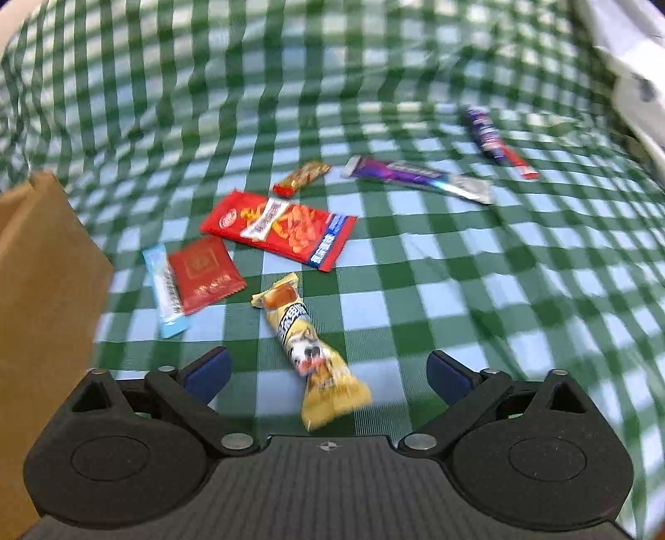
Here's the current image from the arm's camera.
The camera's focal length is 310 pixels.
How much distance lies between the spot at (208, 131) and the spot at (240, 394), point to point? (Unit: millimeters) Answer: around 387 millimeters
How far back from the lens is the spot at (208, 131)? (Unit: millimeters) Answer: around 403 millimeters
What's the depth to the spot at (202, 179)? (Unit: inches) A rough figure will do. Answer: around 14 inches
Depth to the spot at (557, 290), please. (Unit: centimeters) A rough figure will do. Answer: around 21 centimeters
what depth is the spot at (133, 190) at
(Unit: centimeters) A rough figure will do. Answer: around 36 centimeters
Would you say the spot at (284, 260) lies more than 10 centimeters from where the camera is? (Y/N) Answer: Y
